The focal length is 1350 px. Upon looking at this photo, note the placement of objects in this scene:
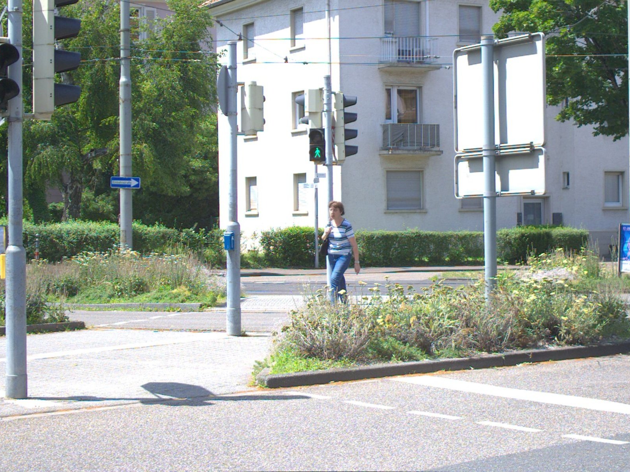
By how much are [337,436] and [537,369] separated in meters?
4.59

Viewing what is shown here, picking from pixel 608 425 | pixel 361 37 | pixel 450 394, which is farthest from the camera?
pixel 361 37

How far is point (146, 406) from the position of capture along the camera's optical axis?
1045cm

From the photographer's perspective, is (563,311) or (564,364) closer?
(564,364)

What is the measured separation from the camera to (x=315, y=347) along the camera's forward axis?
497 inches

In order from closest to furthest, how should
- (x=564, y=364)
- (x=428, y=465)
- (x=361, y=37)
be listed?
(x=428, y=465), (x=564, y=364), (x=361, y=37)

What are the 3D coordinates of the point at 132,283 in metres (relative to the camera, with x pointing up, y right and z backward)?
(-0.78, -3.04, -22.45)

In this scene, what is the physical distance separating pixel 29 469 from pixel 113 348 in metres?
6.63

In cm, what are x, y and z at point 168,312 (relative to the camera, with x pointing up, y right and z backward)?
(-114, -219, -2024)

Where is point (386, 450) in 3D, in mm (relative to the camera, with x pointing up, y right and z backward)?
(-1360, 454, -8598)

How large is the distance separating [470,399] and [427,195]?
35.8 meters

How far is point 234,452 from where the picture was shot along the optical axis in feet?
27.9

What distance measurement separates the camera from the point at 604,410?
34.1ft

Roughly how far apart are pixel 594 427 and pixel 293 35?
40165 millimetres

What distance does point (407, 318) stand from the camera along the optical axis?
13956mm

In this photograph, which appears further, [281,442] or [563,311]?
[563,311]

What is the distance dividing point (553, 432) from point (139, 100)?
28761 mm

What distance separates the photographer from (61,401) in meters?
10.6

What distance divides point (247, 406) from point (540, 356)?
167 inches

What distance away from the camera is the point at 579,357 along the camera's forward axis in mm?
14011

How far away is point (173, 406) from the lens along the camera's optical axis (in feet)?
34.2

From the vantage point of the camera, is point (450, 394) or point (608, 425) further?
point (450, 394)

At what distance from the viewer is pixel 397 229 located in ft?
135
